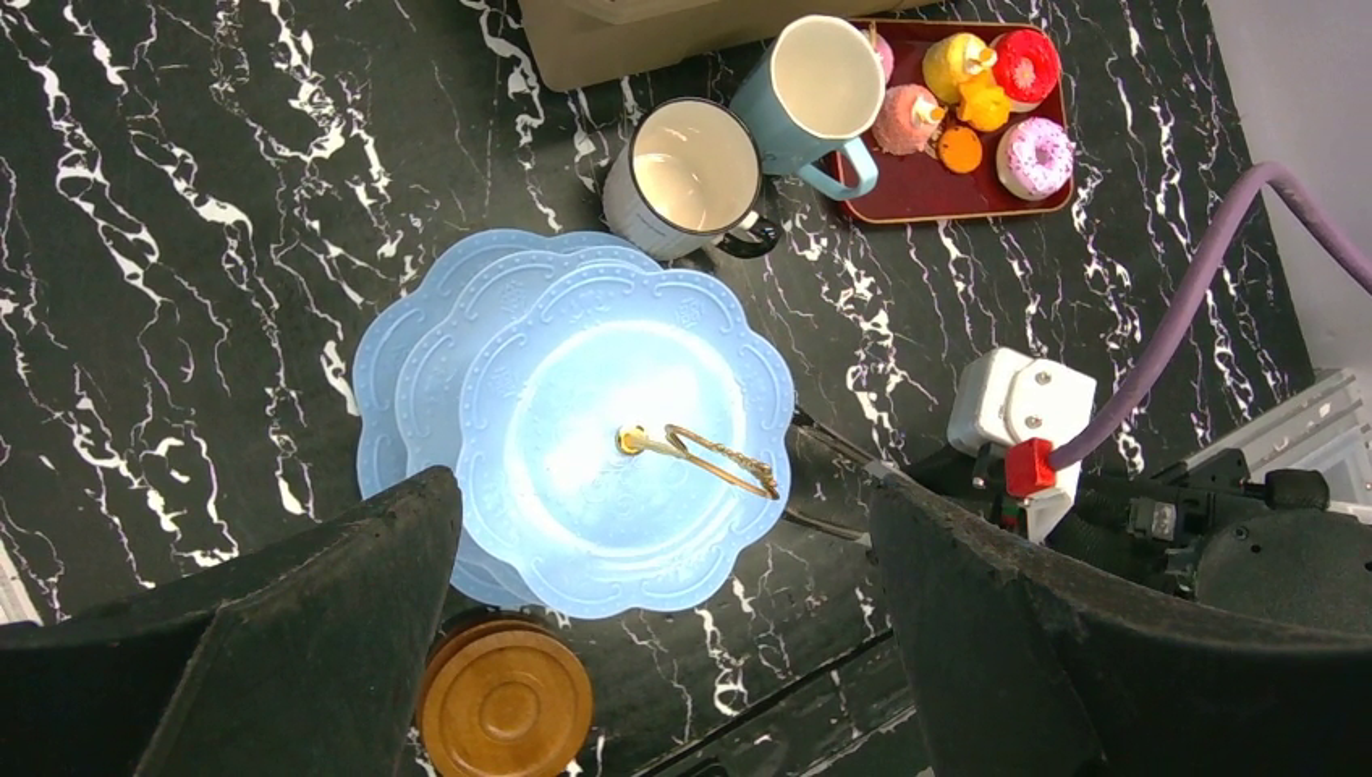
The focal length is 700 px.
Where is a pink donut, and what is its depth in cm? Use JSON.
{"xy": [1036, 149], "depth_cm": 60.1}
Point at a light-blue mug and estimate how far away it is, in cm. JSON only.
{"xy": [808, 101], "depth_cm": 45.2}
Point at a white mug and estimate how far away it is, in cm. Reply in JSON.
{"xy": [683, 185], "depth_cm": 43.8}
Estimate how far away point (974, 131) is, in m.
0.614
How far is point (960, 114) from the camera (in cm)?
59.7
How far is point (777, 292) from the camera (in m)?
0.561
